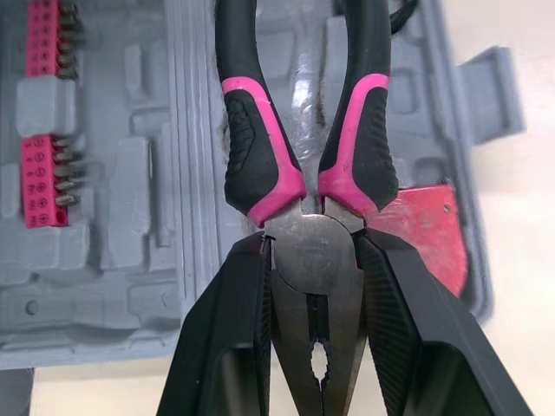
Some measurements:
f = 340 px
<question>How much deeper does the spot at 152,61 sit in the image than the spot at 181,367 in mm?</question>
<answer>125 millimeters</answer>
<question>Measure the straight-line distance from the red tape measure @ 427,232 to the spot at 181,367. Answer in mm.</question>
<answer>129 millimeters</answer>
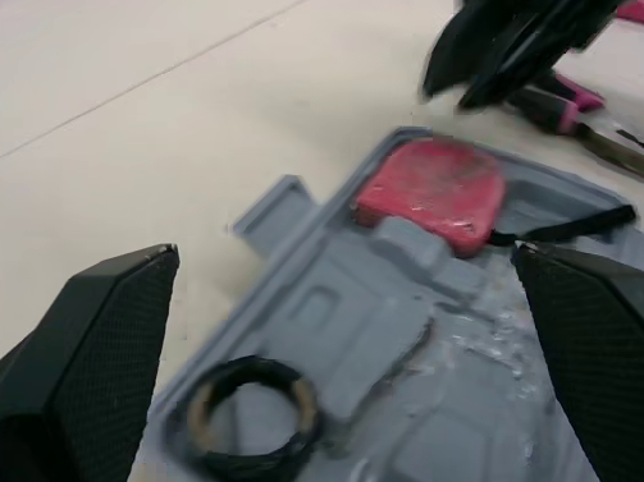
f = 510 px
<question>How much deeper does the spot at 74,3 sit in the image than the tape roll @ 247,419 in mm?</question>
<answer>266 millimeters</answer>
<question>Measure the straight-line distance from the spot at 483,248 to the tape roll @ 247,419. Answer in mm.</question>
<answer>121 millimeters</answer>
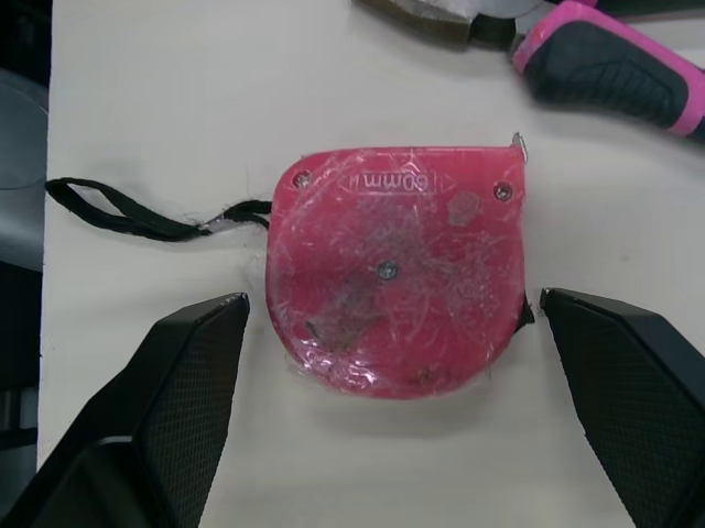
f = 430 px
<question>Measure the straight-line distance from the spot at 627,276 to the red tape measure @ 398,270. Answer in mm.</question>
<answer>57 millimeters</answer>
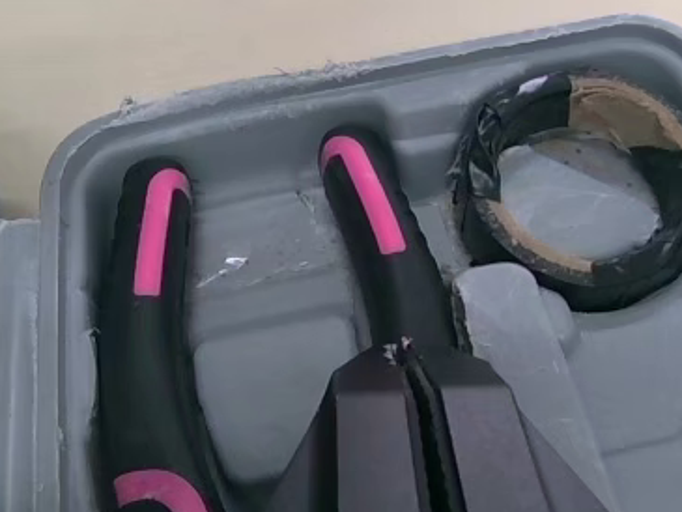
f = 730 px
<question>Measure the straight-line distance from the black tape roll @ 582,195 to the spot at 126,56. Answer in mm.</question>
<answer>105 millimeters</answer>
